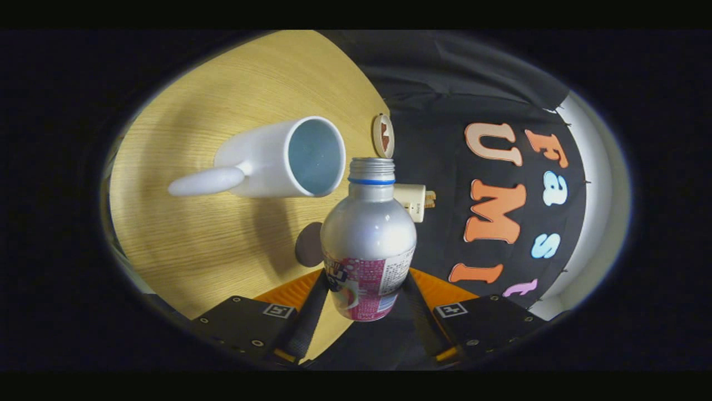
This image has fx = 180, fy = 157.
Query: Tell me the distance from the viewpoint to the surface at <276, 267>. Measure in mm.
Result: 212 millimeters
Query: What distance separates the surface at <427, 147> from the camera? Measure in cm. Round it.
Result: 82 centimeters
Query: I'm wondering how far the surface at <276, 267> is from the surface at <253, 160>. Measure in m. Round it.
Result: 0.17 meters
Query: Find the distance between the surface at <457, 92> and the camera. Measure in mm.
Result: 711 millimeters
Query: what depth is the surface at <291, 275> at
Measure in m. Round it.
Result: 0.24 meters
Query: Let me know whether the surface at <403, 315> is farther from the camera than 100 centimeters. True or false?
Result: False
